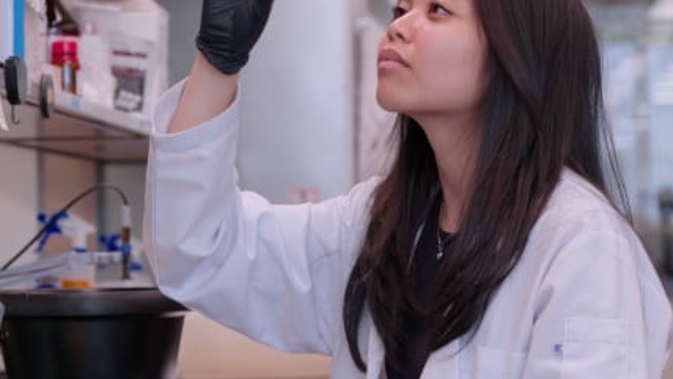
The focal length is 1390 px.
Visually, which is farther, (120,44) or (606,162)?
(120,44)

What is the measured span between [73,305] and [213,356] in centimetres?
118

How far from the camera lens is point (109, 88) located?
2.61 metres

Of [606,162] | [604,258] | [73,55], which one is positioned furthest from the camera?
[73,55]

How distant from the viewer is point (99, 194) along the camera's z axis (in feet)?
12.0

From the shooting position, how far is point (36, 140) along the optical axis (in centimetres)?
289

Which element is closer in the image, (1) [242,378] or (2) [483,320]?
(2) [483,320]

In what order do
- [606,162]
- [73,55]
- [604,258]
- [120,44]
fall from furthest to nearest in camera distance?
[120,44] > [73,55] > [606,162] > [604,258]

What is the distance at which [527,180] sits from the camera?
1.80 meters

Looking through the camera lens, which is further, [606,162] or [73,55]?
[73,55]

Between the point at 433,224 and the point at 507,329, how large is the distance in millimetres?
325

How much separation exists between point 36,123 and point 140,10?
0.53m

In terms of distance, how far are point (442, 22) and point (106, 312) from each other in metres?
0.59

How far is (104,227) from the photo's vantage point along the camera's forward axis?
11.9 feet

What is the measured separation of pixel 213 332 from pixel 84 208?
0.71 meters

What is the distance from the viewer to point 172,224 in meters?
1.85

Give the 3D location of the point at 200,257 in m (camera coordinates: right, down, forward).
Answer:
(-0.18, 0.09, 1.87)

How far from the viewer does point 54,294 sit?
186cm

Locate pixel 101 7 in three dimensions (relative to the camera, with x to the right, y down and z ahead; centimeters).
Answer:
(-47, -36, 276)

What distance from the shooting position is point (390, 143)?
215 cm

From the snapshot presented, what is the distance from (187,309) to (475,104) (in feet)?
1.68

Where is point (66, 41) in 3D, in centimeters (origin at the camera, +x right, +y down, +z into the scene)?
(-44, -24, 227)

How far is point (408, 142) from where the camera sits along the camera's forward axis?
2.05 meters
